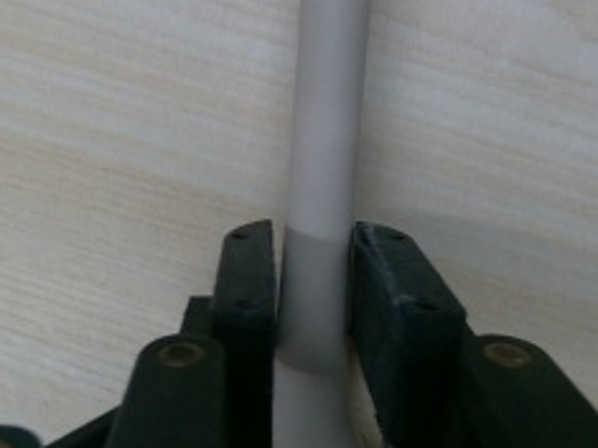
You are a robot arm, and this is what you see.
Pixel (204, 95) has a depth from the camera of 5 in.
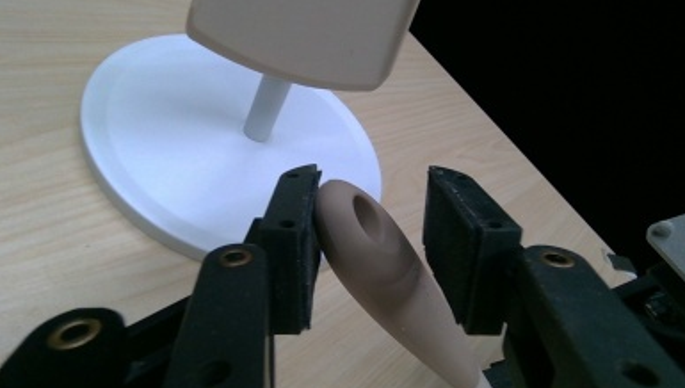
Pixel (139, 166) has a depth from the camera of 9 in.
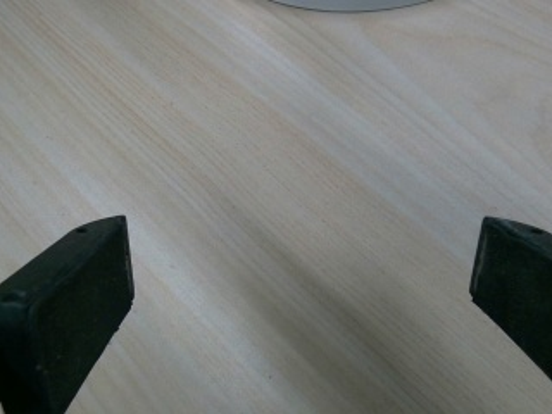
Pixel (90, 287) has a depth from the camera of 3 in.
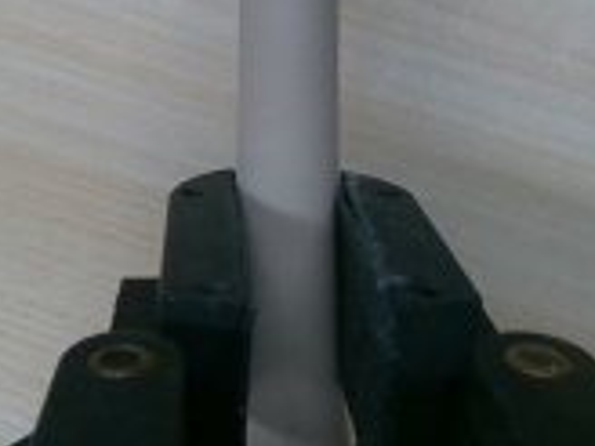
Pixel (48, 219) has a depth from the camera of 6 in.
